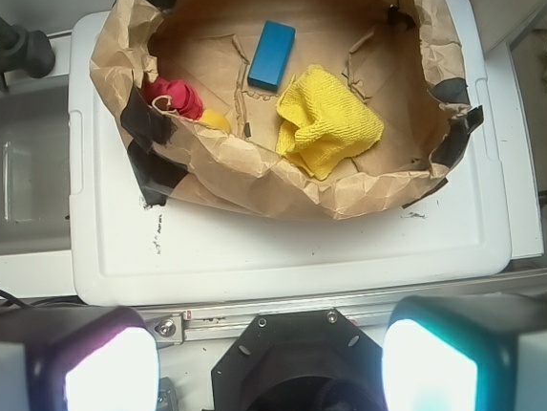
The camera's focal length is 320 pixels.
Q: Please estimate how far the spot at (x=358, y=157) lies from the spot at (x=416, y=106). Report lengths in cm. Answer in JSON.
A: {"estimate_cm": 7.0}
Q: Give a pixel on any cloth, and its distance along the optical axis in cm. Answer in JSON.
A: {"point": [326, 121], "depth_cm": 24.6}
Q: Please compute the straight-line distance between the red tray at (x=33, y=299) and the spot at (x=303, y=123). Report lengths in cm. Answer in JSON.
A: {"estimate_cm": null}
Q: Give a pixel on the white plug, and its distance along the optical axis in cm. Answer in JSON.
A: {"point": null, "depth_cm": null}
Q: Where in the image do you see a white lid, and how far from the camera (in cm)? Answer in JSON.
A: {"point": [285, 248], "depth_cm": 30.1}
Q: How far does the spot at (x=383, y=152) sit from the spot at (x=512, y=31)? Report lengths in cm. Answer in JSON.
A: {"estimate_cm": 16.7}
